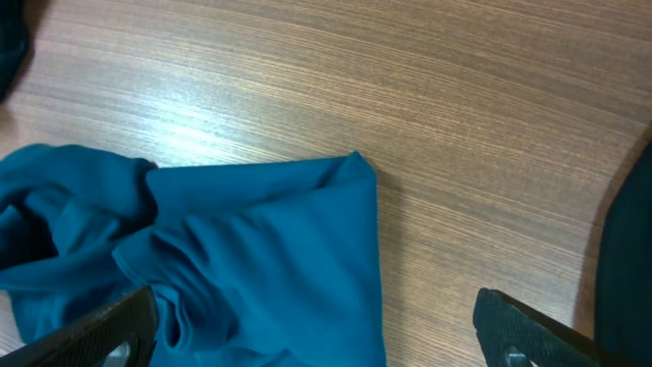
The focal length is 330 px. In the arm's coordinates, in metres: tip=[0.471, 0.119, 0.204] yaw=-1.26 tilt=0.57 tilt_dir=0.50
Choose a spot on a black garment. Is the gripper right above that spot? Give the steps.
Black garment: pixel (623, 280)
Spot straight below the gripper: (349, 255)
Error right in the picture ~ 0.217 m
Error up in the picture ~ -0.019 m
Picture right, in the arm's axes = (cos(yaw), sin(yaw)) = (cos(-1.26), sin(-1.26)) = (0.306, -0.952)
Picture up, in the arm's axes = (-sin(yaw), cos(yaw)) = (0.952, 0.306)
Move = error right * picture right + error up * picture up = 0.217 * (0.306, -0.952) + (-0.019) * (0.952, 0.306) = (0.048, -0.212) m
Target = tip + move = (0.471, 0.119) + (0.048, -0.212) = (0.519, -0.093) m
Length of the move = sqrt(0.048**2 + (-0.212)**2) = 0.217 m
Lined up (within 0.02 m)? 0.217 >= 0.02, so no
